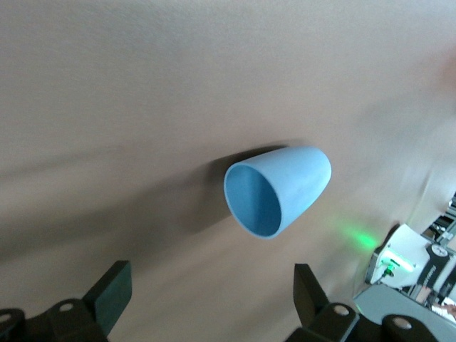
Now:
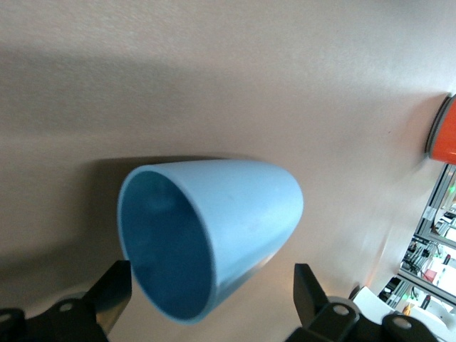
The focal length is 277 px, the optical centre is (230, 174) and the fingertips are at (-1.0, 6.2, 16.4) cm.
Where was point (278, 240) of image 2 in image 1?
[313, 197]
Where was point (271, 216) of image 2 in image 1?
[309, 181]
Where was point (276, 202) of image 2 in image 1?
[311, 173]
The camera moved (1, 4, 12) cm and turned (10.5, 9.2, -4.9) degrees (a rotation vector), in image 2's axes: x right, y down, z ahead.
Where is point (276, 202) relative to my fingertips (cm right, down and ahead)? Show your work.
Same point in image 1: (311, 173)
Lens distortion: small
Without the rotation = (311, 173) rotated by (-10.5, -9.2, 4.9) degrees = (263, 229)
Disparity in y = 229 − 202 = 27 px
Pixels from centre = 229 − 174 = 55 px
Depth = (focal length × move down − pixels from centre × move ahead) ÷ disparity = (277 × 4 − 55 × 12) ÷ 27 = (1108 − 660) ÷ 27 = 448 ÷ 27 = 16.6 cm
Right of the camera = (x − centre x) × depth ÷ focal length = (276 − 230) × 16.6 ÷ 277 = 2.8 cm
Down from the camera = (y − centre y) × depth ÷ focal length = (202 − 174) × 16.6 ÷ 277 = 1.7 cm
From the fingertips = (right, down, depth) − fingertips = (2.8, 1.7, 16.6) − (-1.0, 6.2, 16.4) = (3.8, -4.5, 0.2) cm
Would the fingertips close on that exact spot? no
